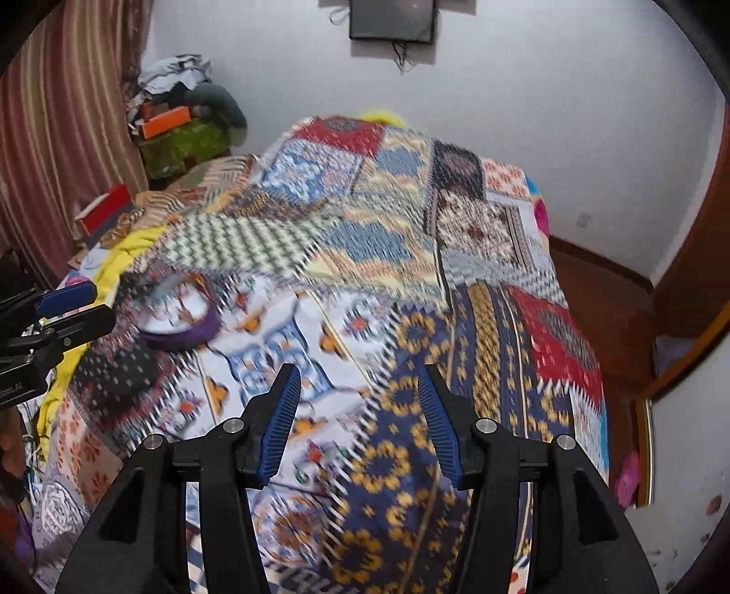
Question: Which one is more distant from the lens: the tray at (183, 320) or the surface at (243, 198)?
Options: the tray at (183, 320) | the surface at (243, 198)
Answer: the surface at (243, 198)

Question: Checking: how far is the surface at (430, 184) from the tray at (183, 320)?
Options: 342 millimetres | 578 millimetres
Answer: 578 millimetres

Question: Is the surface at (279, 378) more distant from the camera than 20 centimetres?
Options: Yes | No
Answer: No

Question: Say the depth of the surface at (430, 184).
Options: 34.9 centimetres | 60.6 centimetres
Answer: 60.6 centimetres

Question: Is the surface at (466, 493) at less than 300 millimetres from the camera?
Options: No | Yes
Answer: Yes

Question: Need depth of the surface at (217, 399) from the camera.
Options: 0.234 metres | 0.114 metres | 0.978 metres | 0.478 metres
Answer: 0.234 metres

